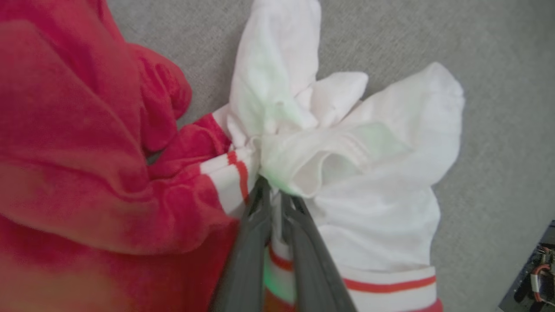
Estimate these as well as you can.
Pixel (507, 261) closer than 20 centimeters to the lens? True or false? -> True.
